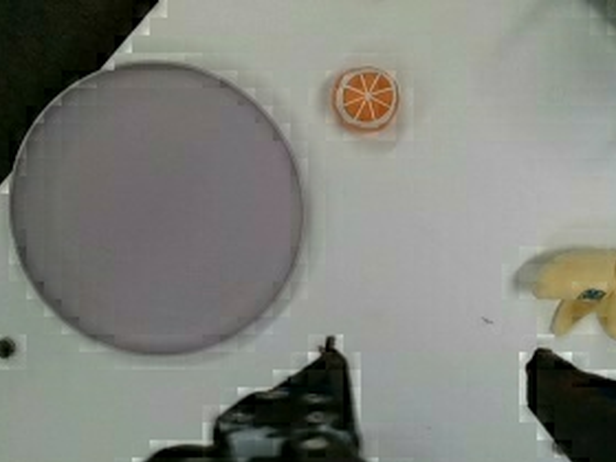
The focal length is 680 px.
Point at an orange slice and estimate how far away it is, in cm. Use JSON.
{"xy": [366, 97], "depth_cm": 54.0}
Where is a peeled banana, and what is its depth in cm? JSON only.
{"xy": [608, 289], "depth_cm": 54.0}
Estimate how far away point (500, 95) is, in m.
0.552
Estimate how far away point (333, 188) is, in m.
0.543
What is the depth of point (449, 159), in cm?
54.9
